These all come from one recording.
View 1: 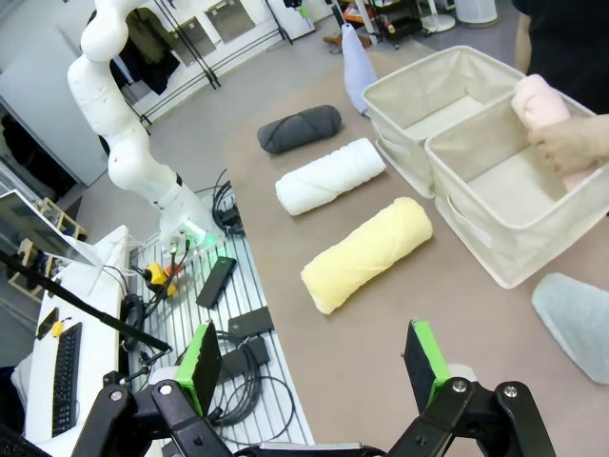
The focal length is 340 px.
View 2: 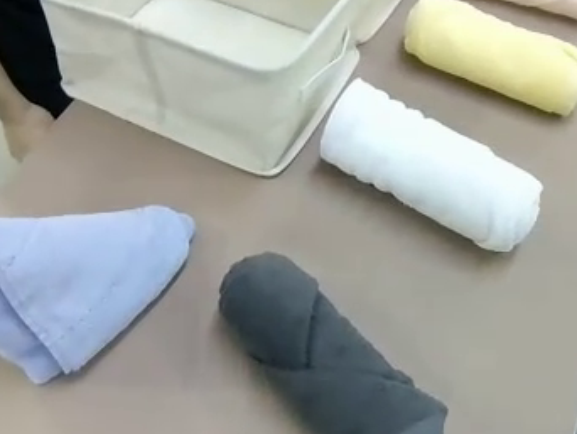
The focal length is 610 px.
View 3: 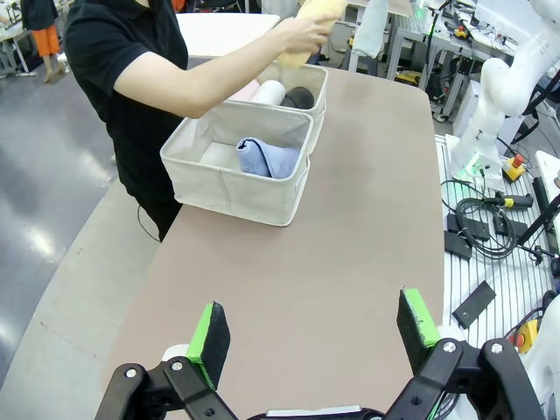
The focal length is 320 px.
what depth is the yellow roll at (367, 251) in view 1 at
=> 20.4 in.
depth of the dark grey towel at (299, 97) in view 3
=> 32.8 in.
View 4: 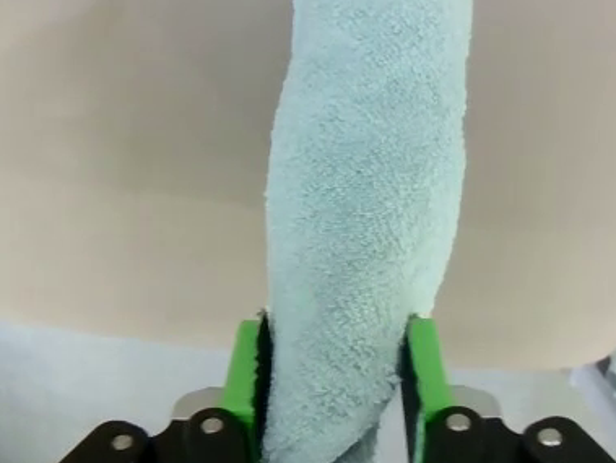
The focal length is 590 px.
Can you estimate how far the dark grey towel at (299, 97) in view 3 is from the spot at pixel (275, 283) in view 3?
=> 20.3 in.
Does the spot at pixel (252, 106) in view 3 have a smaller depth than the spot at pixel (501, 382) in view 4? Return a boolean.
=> True
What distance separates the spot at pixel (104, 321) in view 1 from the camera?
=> 23.1 in.
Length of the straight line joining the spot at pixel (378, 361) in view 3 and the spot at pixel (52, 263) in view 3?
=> 72.1 in.
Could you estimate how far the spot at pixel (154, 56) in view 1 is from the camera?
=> 131.1 in.
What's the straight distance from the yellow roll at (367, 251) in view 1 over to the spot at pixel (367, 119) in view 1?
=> 17.0 in.
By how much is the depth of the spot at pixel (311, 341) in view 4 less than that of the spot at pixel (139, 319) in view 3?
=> 16.2 in.
